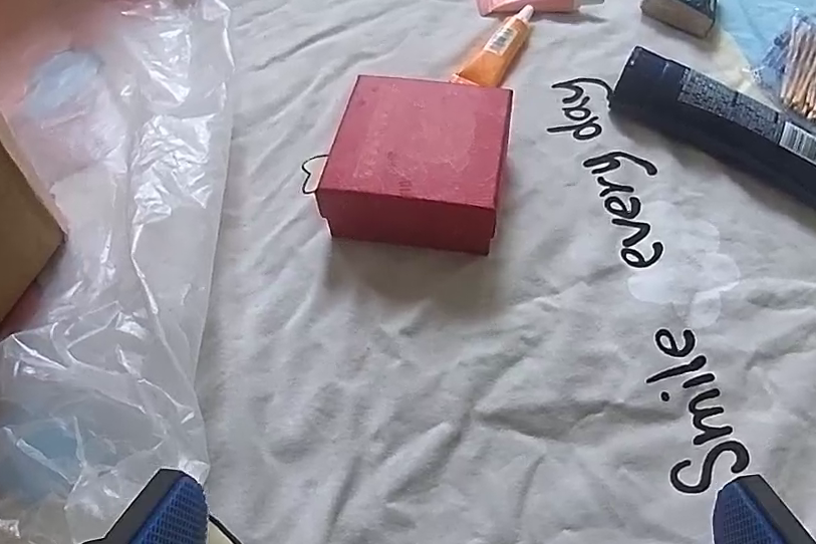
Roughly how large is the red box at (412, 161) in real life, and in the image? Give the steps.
Actual span ≈ 6.9 cm
Opposite edges: (329, 152), (503, 172)
Apparent span = √((503 - 329)² + (172 - 152)²) = 175 px
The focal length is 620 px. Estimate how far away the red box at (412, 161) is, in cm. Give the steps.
Depth = focal length · actual span / apparent span = 620 · 6.9 / 175 = 24.4 cm
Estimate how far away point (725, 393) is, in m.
0.23
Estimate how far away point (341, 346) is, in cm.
23.3
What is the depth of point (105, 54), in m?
0.30
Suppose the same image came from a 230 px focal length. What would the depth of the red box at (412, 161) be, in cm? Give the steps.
Depth = focal length · actual span / apparent span = 230 · 6.9 / 175 = 9.1 cm
